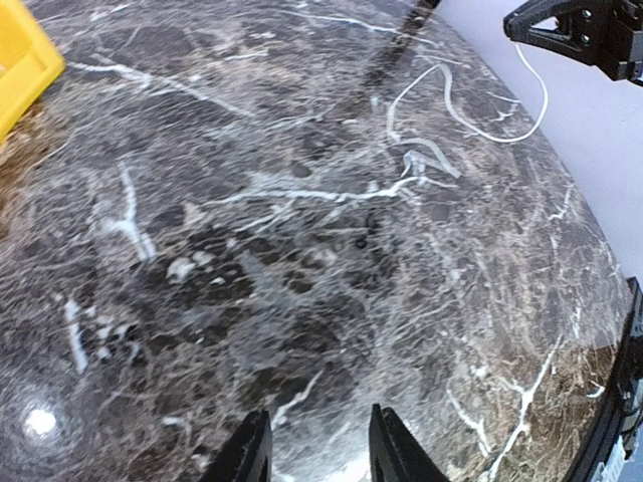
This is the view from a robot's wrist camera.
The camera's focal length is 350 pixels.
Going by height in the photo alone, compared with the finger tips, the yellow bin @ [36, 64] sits higher.
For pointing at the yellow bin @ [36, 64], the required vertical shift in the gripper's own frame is up.
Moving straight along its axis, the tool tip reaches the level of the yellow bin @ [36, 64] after 125 millimetres.
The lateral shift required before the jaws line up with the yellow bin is 185 millimetres to the left.
